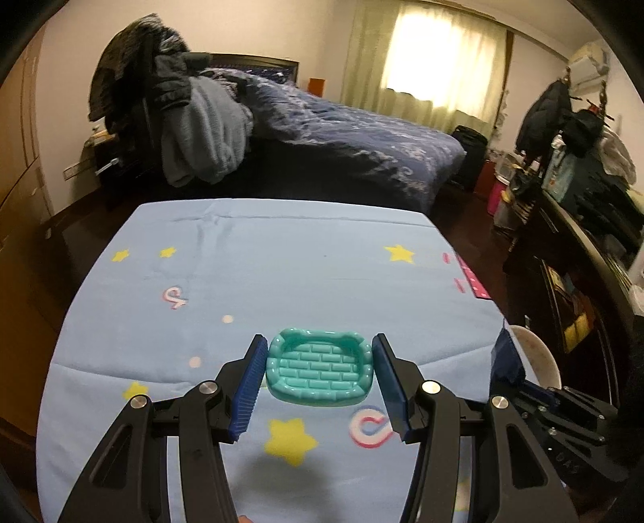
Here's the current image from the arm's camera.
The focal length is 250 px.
**Is the light blue star-print tablecloth at pixel x=305, y=265 located more distant from the camera compared to point x=432, y=126? Return a boolean.**
False

**Which one is closer up, the teal plastic dish at pixel x=317, y=371 or the dark blue quilt at pixel x=354, y=136?**
teal plastic dish

**Camera-to-point x=137, y=273 range, in meters? Round it. Leave out the unit.**
0.25

**i need the depth for point x=503, y=368
In meters, please. Round it. Leave out the unit.**
0.13

**Determine whether point x=335, y=374 is positioned farther from the camera than point x=431, y=86. Return a boolean.**
False

